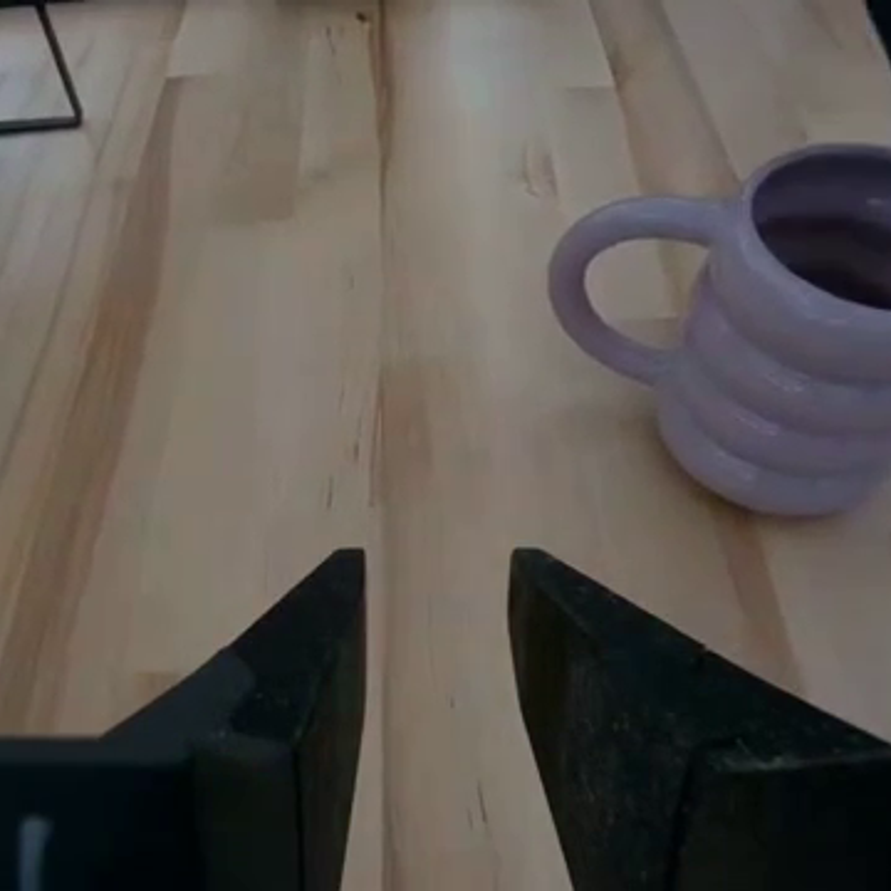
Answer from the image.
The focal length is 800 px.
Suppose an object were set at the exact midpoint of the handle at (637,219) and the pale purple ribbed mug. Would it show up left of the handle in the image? no
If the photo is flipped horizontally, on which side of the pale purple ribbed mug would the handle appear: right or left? right
